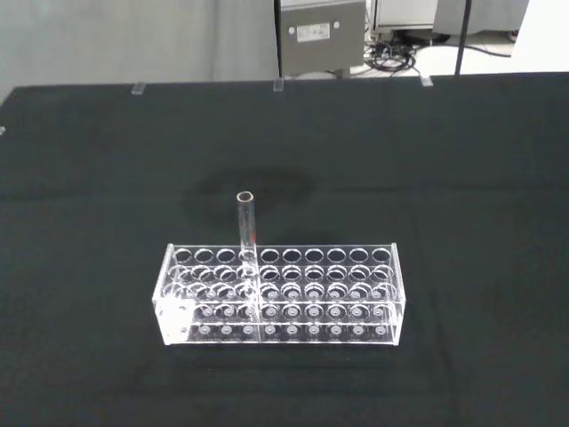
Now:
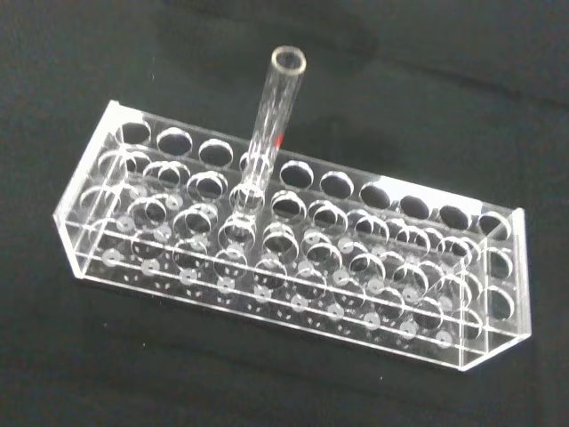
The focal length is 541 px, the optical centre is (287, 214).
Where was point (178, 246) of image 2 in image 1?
[217, 307]
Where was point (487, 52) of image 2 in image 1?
[386, 169]
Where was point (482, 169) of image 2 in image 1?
[393, 235]
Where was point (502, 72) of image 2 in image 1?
[397, 178]
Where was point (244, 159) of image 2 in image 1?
[241, 254]
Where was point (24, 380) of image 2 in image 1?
[150, 398]
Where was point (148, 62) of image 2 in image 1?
[183, 227]
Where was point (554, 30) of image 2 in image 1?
[428, 145]
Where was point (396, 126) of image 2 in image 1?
[335, 224]
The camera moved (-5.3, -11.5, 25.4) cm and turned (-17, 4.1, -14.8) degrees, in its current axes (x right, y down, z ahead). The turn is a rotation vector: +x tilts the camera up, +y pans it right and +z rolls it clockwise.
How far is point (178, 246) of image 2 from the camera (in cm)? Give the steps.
In image 1: (217, 307)
Lens distortion: small
With the camera's turn undone = (217, 307) rotated by (17, -4.1, 14.8) degrees = (177, 121)
Disparity in y = 121 − 246 = -125 px
Pixels from centre = 121 − 214 = -93 px
Depth = (focal length × move down − pixels from centre × move ahead) ÷ disparity = (541 × (-11.5) − (-93) × 25.4) ÷ (-125) = (-6221.5 − (-2362.2)) ÷ (-125) = -3859.3 ÷ (-125) = 30.9 cm
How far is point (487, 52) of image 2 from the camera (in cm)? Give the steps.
In image 1: (386, 169)
Lens distortion: small
With the camera's turn undone = (386, 169) rotated by (17, -4.1, 14.8) degrees = (382, 26)
Disparity in x = 382 − 487 = -105 px
Pixels from centre = 382 − 287 = 95 px
Depth = (focal length × move right − pixels from centre × move ahead) ÷ disparity = (541 × (-5.3) − 95 × 25.4) ÷ (-105) = (-2867.3 − 2413) ÷ (-105) = -5280.3 ÷ (-105) = 50.3 cm
